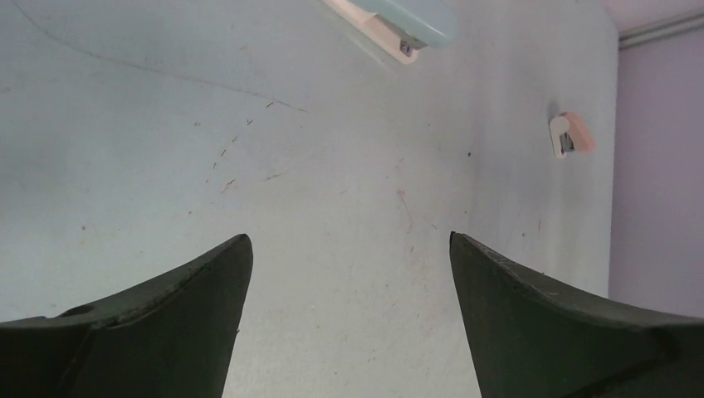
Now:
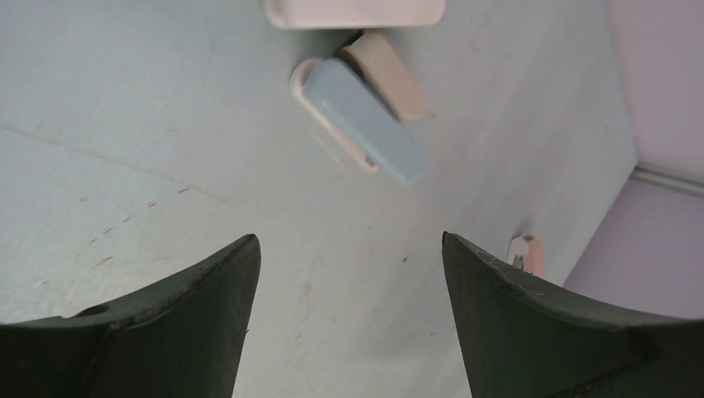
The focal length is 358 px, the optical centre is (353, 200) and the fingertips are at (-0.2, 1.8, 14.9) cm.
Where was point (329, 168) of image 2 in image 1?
[374, 67]
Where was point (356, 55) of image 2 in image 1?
out of view
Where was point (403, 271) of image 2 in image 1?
[474, 166]
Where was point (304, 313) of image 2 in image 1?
[407, 224]
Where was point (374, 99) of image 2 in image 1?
out of view
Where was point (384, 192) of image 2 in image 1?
[427, 85]
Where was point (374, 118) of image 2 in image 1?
out of view
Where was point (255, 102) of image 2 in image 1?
[296, 14]
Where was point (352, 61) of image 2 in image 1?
out of view
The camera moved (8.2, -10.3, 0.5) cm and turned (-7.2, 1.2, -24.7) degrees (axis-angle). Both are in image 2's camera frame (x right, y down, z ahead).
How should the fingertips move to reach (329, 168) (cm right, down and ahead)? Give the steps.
Same point in image 1: (374, 67)
Lens distortion: small
Without the rotation = (374, 67) rotated by (7.2, -1.2, 24.7) degrees = (434, 36)
Shift in y = 36 − 168 = -132 px
Pixels from centre = 36 − 200 = -164 px
Depth = (focal length × move down − pixels from centre × move ahead) ÷ shift = (358 × (-10.3) − (-164) × 0.5) ÷ (-132) = (-3687.4 − (-82)) ÷ (-132) = -3605.4 ÷ (-132) = 27.3 cm
Right of the camera = (x − centre x) × depth ÷ focal length = (329 − 353) × 27.3 ÷ 358 = -1.8 cm
Down from the camera = (y − centre y) × depth ÷ focal length = (168 − 200) × 27.3 ÷ 358 = -2.4 cm
Offset = (right, down, depth) − fingertips = (-1.8, -2.4, 27.3) − (-0.2, 1.8, 14.9) = (-1.6, -4.2, 12.4) cm
Between the fingers? no
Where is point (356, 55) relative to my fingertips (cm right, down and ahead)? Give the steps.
Same point in image 1: out of view, so can't triangulate
Depth ≈ 22.1 cm
Right of the camera = (x − centre x) × depth ÷ focal length = (356 − 353) × 22.1 ÷ 358 = 0.2 cm
Down from the camera = (y − centre y) × depth ÷ focal length = (55 − 200) × 22.1 ÷ 358 = -9.0 cm
Offset = (right, down, depth) − fingertips = (0.2, -9.0, 22.1) − (-0.2, 1.8, 14.9) = (0.4, -10.8, 7.2) cm
Between the fingers? no
